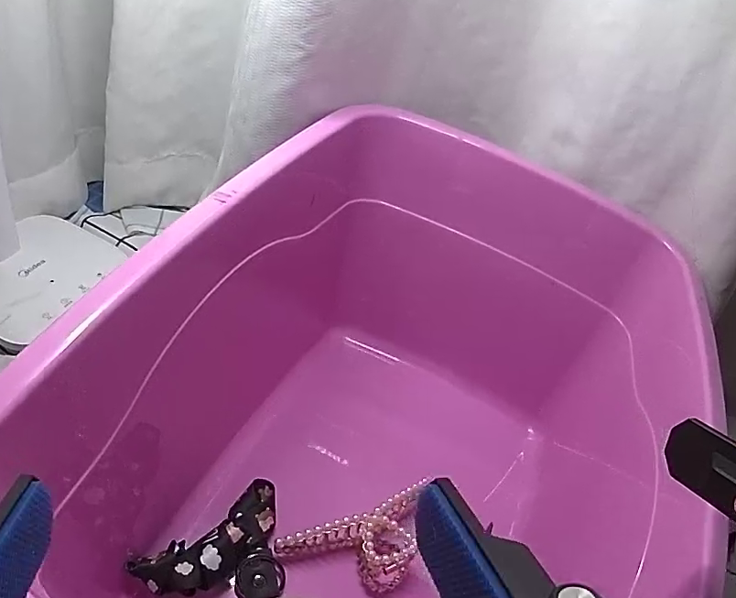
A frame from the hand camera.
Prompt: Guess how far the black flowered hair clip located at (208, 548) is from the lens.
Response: About 273 mm

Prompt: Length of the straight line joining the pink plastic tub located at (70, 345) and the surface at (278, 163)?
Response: About 150 mm

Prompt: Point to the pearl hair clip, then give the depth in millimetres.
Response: (367, 538), 305 mm

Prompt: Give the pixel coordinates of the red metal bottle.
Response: I don't see the red metal bottle anywhere in the frame.

